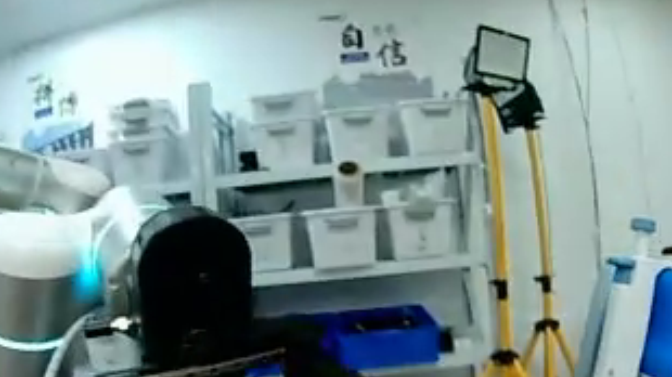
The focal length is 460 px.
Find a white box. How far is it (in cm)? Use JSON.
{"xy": [341, 232], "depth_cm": 177.4}
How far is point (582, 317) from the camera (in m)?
2.286
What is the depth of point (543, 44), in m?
2.301
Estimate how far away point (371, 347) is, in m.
1.778
